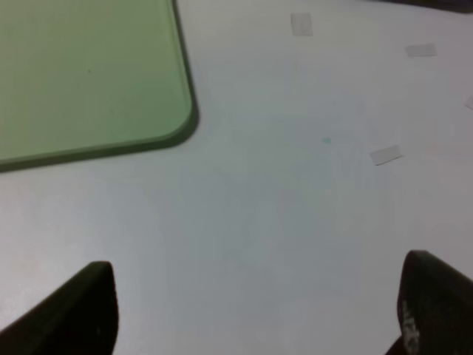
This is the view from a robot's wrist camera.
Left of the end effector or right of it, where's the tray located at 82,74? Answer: Left.
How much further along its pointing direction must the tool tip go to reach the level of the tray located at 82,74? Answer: 9.6 inches.
